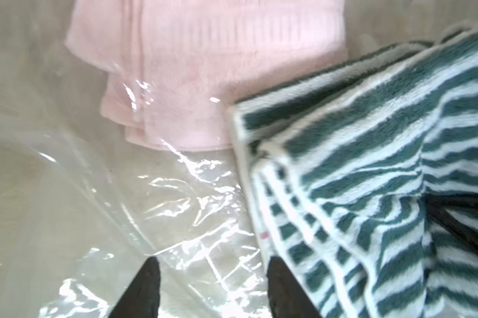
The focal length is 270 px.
From the camera's view, to reach the pink towel at pixel (208, 15), which way must the striped towel at pixel (406, 124) travel horizontally?
Left
Within the camera frame, is the striped towel at pixel (406, 124) situated up or down from the pink towel at pixel (208, 15)?
Down
